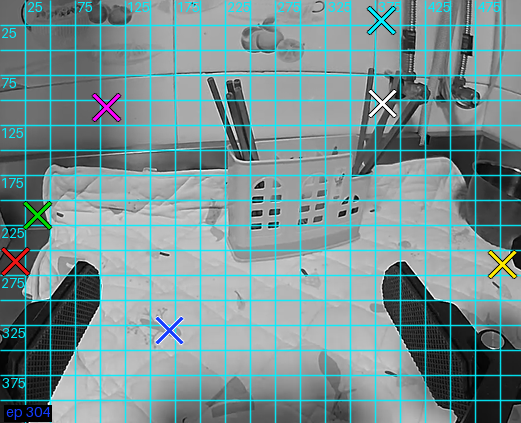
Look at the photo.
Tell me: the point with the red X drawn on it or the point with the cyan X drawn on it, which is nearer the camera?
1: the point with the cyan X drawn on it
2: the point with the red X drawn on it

2

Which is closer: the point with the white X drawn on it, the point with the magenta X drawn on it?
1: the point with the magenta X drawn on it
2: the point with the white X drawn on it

1

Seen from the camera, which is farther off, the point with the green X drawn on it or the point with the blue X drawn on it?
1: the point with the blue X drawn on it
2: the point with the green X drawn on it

2

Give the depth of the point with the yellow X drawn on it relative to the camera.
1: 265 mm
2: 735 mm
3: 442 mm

3

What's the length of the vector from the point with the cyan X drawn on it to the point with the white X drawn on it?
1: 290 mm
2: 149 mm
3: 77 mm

2

